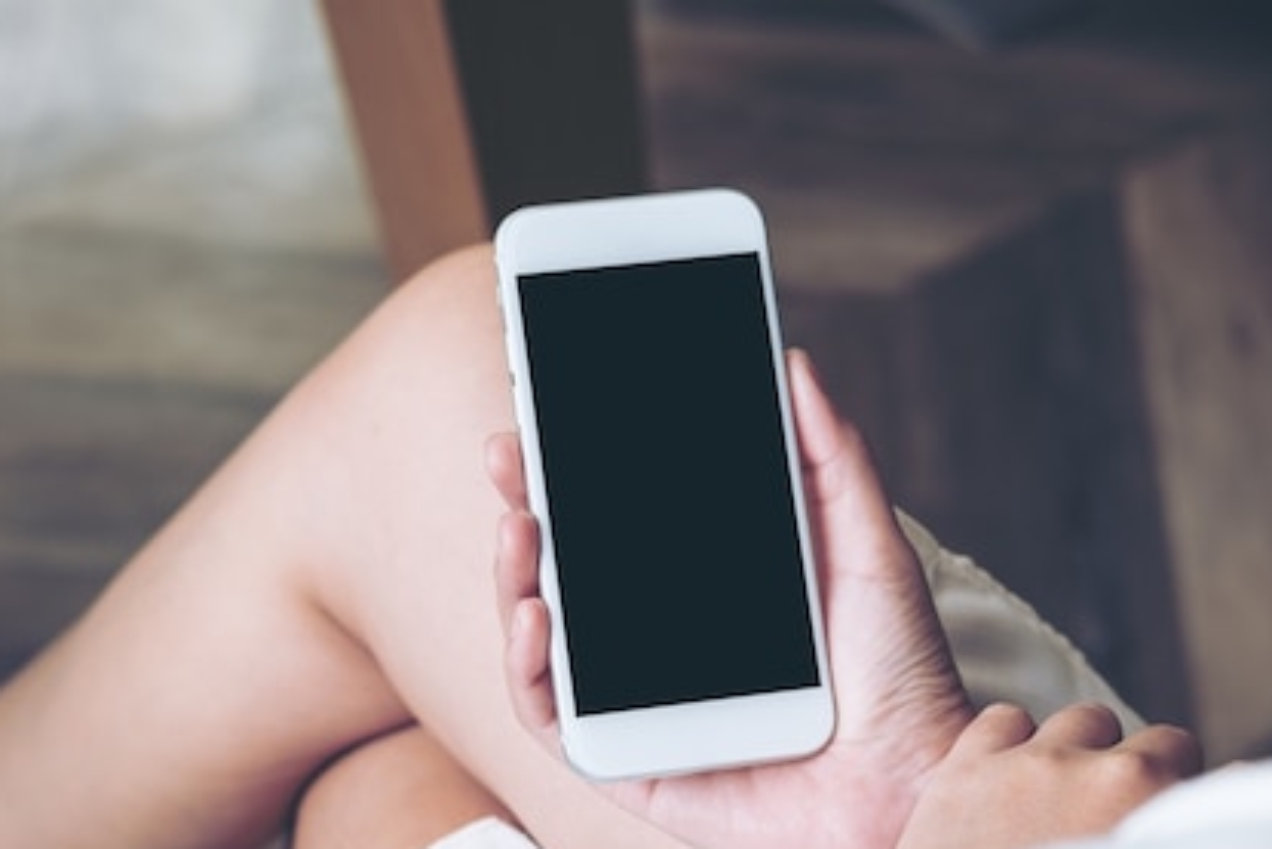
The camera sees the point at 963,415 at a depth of 154.8 cm.
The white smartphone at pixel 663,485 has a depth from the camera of 91.8 cm.
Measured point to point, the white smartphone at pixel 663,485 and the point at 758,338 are 4.5 cm apart.
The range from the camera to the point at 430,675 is 96.5 cm.
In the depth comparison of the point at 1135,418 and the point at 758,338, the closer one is the point at 758,338.
